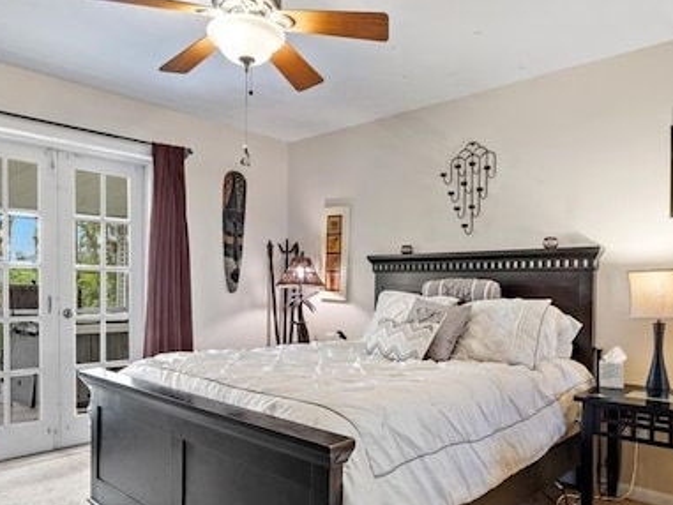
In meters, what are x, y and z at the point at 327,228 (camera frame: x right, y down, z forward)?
(-0.08, -0.21, 4.92)

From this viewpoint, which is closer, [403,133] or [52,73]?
[52,73]

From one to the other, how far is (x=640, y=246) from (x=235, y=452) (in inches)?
101

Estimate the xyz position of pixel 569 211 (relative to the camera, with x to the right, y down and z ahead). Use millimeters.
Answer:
(1478, -256, 3391)

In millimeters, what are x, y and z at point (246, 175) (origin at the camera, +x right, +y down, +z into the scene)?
(-825, -694, 5006)

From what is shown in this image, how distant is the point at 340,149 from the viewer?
4.88 metres

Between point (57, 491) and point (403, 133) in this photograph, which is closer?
point (57, 491)

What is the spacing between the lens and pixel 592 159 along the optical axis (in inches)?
130

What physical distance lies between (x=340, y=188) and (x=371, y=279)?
0.90 metres

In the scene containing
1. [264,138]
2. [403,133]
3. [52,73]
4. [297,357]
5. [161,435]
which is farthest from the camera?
[264,138]

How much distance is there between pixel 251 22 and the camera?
84.5 inches

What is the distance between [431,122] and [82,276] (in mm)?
2875

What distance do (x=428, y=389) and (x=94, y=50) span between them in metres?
2.81

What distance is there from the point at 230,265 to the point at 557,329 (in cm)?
282

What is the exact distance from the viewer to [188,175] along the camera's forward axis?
4.57m

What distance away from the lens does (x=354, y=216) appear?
472 cm

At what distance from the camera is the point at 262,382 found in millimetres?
2177

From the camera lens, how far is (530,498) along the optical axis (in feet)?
9.00

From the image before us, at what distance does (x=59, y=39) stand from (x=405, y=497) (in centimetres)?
311

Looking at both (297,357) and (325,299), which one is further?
(325,299)

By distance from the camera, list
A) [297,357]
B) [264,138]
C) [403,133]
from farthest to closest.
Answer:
[264,138], [403,133], [297,357]

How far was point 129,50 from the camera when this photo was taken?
3.33 m

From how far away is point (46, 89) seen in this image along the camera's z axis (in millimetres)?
3778
